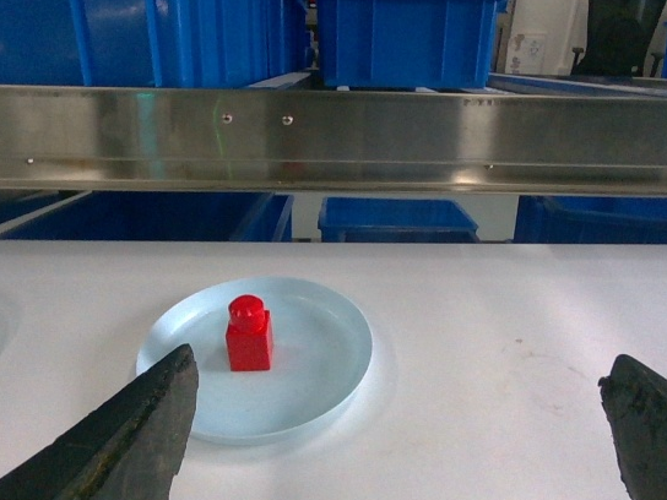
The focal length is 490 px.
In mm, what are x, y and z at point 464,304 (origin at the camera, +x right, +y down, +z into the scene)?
(128, 53, 471)

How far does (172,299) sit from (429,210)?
3.643 feet

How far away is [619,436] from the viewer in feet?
0.29

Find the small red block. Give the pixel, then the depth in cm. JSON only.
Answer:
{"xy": [249, 335], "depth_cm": 36.7}

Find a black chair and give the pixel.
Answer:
[618,28]

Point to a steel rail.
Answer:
(348, 135)

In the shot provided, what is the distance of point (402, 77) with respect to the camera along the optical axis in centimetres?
94.2

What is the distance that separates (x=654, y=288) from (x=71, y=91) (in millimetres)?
606

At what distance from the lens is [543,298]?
0.48m

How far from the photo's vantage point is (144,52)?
446mm

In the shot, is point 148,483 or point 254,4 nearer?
point 148,483

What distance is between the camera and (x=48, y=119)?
46.1 centimetres

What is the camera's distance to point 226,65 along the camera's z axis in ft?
1.86

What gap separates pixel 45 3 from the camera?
431 mm

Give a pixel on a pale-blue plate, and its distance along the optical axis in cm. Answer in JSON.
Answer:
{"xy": [325, 373], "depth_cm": 38.4}

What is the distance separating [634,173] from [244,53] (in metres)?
0.52

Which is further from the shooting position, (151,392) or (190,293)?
(190,293)

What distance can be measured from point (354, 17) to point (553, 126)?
55.7 centimetres

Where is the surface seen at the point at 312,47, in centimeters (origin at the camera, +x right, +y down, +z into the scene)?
(-5.1, -49.6, 119.4)

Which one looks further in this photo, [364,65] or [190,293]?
[364,65]

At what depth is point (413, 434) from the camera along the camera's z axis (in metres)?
0.34
